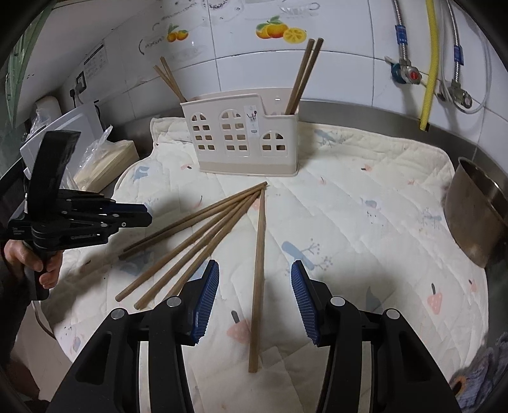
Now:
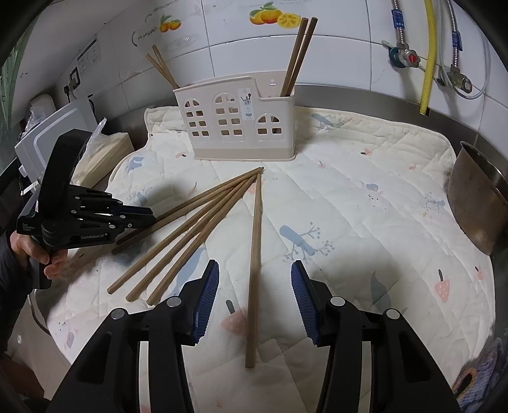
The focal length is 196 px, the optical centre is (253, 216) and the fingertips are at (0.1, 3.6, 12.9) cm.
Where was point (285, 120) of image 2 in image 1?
[289, 137]
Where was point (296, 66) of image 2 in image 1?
[302, 86]
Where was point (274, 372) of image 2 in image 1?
[275, 377]
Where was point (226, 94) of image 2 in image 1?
[233, 111]
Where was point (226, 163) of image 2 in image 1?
[231, 177]
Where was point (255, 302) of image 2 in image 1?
[258, 312]
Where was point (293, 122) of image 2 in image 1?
[296, 139]
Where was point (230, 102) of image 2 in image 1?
[236, 118]
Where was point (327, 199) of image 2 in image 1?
[327, 216]
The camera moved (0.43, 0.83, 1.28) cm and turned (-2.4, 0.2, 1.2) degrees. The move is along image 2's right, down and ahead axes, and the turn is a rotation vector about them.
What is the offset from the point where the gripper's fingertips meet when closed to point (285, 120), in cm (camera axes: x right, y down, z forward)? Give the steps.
Match in image 1: (289, 137)
Lens distortion: small
Corrected for the turn = (289, 137) rotated by (2.4, -0.2, -1.2) degrees = (287, 127)
Parallax in y = 127 - 120 = 7 px, too small to triangulate
Estimated depth ~ 26.2 cm
Right of the camera ~ 4.7 cm
Down from the camera ~ -14.1 cm
From the fingertips = (right, down, depth) - fingertips = (4.7, -14.1, 26.2) - (0.1, 3.6, 12.9) = (4.6, -17.7, 13.3) cm
Between the fingers? no
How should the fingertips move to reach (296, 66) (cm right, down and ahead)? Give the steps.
Match in image 1: (302, 86)
Lens distortion: too large to triangulate
Estimated depth ~ 18.4 cm
Right of the camera ~ 5.3 cm
Down from the camera ~ -18.3 cm
From the fingertips = (right, down, depth) - fingertips = (5.3, -18.3, 18.4) - (0.1, 3.6, 12.9) = (5.2, -21.9, 5.5) cm
Between the fingers? no
